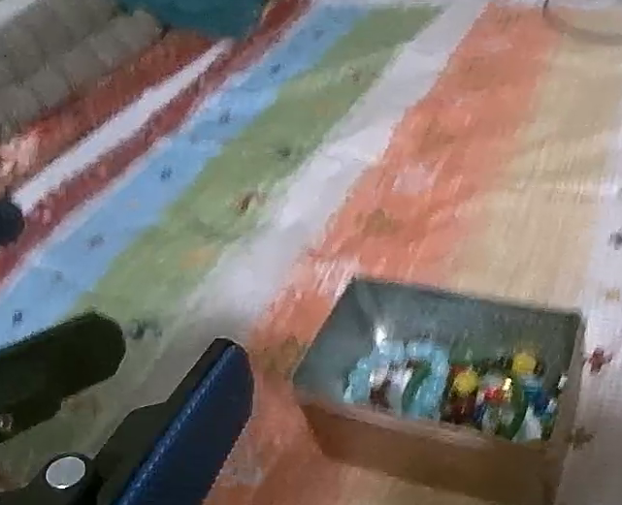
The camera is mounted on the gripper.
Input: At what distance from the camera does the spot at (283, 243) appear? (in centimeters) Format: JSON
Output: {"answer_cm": 48.3}
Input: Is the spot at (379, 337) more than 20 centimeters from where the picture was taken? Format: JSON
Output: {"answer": true}
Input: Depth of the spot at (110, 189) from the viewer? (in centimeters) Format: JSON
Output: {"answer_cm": 62.4}
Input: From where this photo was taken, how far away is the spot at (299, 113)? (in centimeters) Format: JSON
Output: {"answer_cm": 64.5}
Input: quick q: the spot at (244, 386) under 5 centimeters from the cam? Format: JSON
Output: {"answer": false}
